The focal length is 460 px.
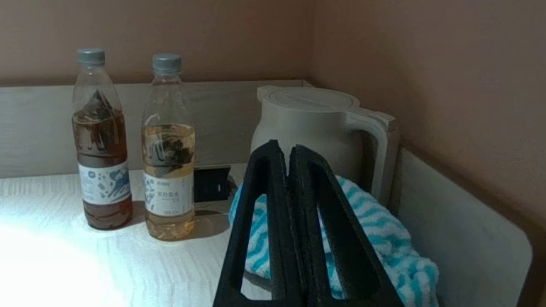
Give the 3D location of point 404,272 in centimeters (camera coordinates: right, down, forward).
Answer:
(12.2, 11.1, 42.4)

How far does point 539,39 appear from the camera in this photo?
0.365m

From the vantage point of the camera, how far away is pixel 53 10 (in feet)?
2.236

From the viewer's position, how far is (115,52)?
2.393 ft

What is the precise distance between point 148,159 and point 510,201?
1.288 feet

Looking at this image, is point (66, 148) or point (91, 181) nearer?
point (91, 181)

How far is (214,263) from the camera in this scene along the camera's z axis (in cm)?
55.0

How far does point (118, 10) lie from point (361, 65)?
0.381 metres

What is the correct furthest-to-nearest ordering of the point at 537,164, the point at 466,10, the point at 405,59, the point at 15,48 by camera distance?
the point at 15,48, the point at 405,59, the point at 466,10, the point at 537,164

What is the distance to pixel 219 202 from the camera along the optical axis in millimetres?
699

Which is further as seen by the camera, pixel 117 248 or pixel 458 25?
pixel 117 248

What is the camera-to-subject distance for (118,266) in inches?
21.04

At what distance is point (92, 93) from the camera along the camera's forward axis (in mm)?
557

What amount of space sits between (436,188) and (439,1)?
189 millimetres

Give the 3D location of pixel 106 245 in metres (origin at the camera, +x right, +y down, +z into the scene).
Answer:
(-0.216, 0.119, 0.575)

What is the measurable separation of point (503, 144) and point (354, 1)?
32.6cm

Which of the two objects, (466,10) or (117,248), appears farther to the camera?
(117,248)

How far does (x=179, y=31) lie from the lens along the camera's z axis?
74.4cm

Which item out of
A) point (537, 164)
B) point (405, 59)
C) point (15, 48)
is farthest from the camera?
point (15, 48)

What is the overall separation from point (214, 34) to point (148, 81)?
0.135 meters

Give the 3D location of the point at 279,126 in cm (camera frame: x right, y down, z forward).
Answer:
(0.6, -3.1, 53.4)

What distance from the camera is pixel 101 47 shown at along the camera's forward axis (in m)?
0.721

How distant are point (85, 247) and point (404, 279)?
1.287 ft
